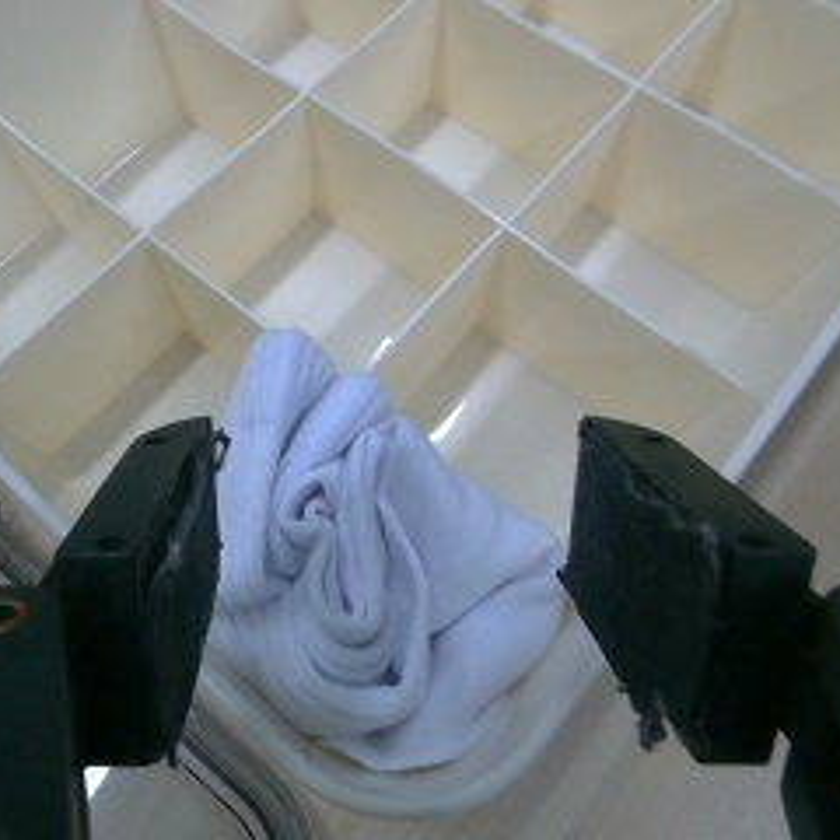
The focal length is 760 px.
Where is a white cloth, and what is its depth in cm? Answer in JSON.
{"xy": [390, 596], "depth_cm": 13.7}
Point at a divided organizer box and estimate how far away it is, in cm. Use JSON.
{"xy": [239, 190], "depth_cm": 19.9}
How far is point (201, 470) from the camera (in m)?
0.094
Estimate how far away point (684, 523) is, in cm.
7.6
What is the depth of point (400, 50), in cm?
21.8
